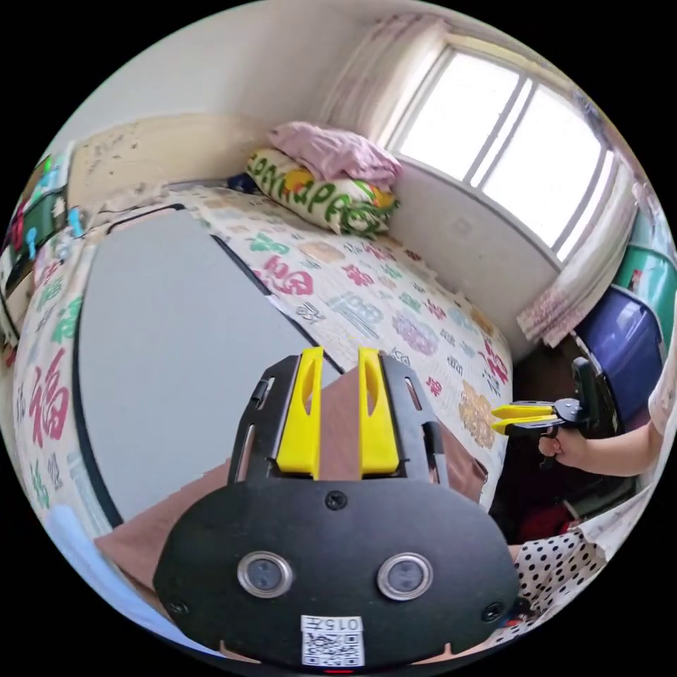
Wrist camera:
[request] what's the real distance the point at (425, 259) to the grey board at (169, 338)
If something is missing from the image, reply can't see it.
[reply] 1659 mm
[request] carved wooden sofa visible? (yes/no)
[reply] no
